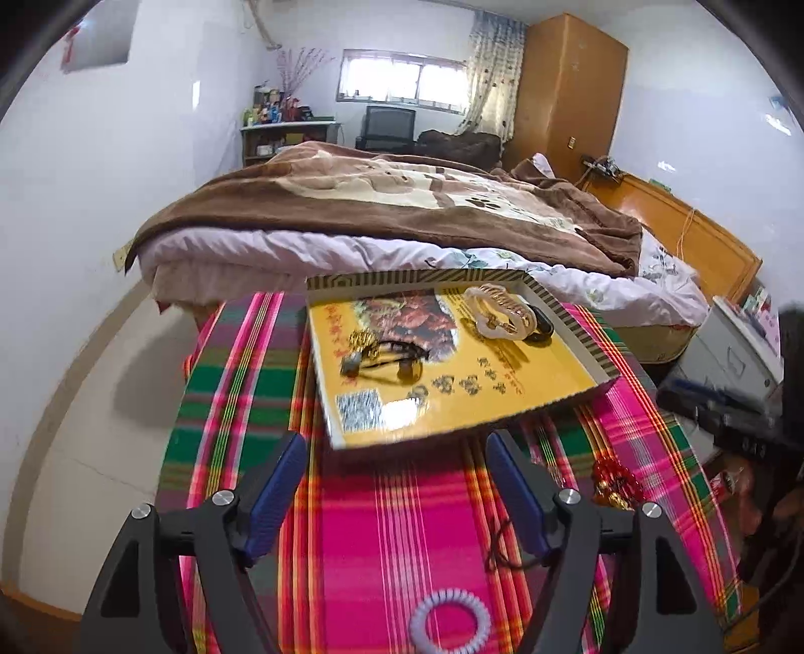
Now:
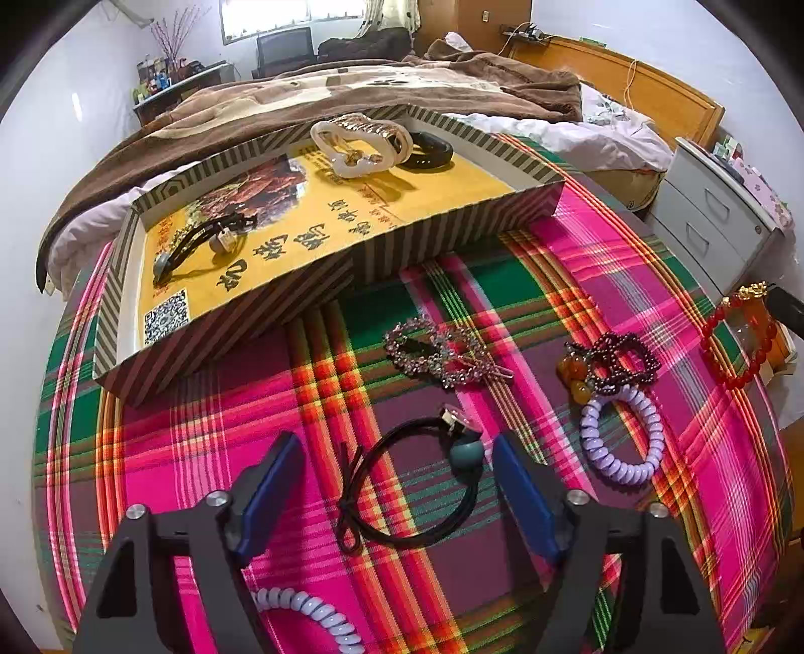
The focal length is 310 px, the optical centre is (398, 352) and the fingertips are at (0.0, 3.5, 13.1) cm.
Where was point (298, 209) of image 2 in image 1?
[457, 356]
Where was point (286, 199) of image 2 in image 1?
[446, 343]
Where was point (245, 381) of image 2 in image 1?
[432, 470]
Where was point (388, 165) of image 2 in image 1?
[518, 338]
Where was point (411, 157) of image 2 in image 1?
[531, 334]
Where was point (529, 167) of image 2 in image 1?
[601, 358]
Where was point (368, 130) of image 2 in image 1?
[512, 310]
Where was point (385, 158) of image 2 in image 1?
[519, 333]
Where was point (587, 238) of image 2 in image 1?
[623, 413]
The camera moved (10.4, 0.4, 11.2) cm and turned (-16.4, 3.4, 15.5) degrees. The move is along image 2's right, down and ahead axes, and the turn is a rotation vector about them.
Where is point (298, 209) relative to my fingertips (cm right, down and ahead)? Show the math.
In image 1: (457, 356)
Lens distortion: too large to triangulate
Depth by eye ≈ 20.3 cm
Right of the camera ≈ -7.4 cm
Down from the camera ≈ -10.5 cm
From the fingertips = (right, down, depth) - fingertips = (-7.4, -10.5, 20.3) - (0.0, 3.5, 13.1) = (-7.4, -14.0, 7.2) cm
Between the fingers? no
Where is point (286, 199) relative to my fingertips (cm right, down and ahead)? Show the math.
In image 1: (446, 343)
Lens distortion: too large to triangulate
Depth by eye ≈ 21.2 cm
Right of the camera ≈ -8.9 cm
Down from the camera ≈ -12.0 cm
From the fingertips = (right, down, depth) - fingertips = (-8.9, -12.0, 21.2) - (0.0, 3.5, 13.1) = (-8.9, -15.5, 8.1) cm
Between the fingers? no
